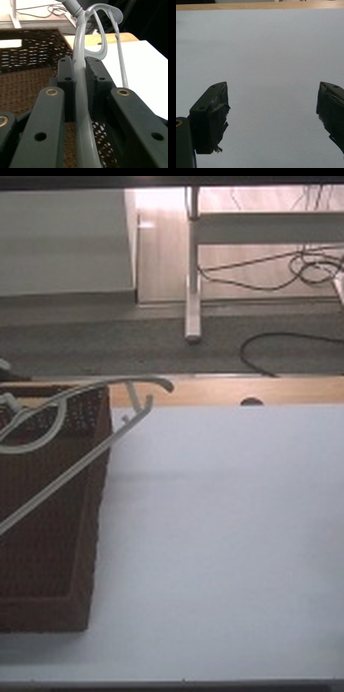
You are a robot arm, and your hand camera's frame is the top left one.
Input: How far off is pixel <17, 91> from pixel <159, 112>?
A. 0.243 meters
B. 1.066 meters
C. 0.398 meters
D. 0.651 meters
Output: C
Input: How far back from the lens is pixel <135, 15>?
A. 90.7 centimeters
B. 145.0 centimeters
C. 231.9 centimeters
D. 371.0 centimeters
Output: B
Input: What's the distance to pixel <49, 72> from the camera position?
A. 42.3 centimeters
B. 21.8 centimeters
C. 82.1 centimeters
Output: A
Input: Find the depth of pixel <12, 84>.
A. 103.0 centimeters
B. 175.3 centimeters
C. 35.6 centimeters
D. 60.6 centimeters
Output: C
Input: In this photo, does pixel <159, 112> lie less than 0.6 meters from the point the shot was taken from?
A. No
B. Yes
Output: B
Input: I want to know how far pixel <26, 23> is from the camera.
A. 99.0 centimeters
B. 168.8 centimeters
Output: B
